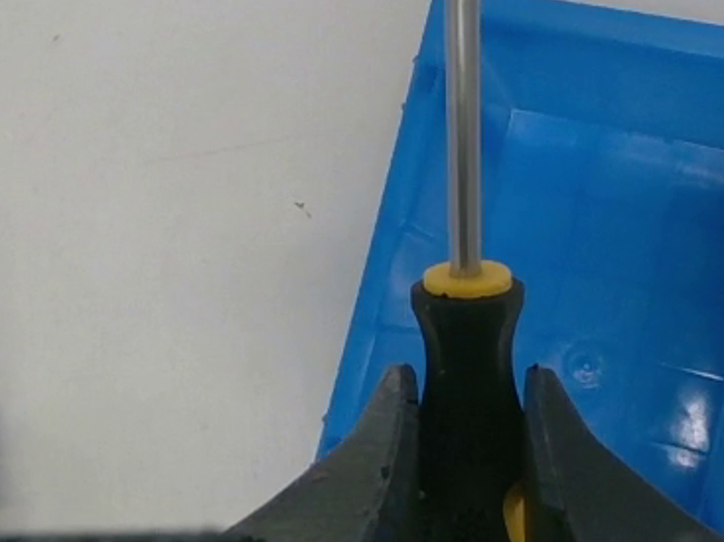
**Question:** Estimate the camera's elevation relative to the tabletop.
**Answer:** It's 39.4 cm up.

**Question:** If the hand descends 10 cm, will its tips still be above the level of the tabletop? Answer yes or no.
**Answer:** Yes

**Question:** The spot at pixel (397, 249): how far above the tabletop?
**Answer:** It's 10.9 cm up.

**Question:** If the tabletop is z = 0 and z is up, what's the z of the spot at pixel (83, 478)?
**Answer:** It's 0.0 cm up.

